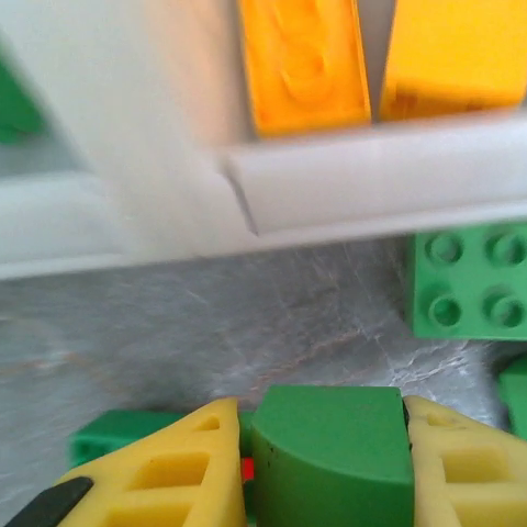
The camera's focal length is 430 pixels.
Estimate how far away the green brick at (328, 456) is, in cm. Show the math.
Actual span ~ 2.6 cm
Endpoints: (254, 456), (410, 456)
Span in the image = 410 - 254 = 156 px
Distance from the camera = focal length * actual span / span in the image = 430 * 2.6 / 156 = 7.2 cm
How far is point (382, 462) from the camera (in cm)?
6.6
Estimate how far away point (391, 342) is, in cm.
13.5
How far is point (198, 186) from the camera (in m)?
0.087
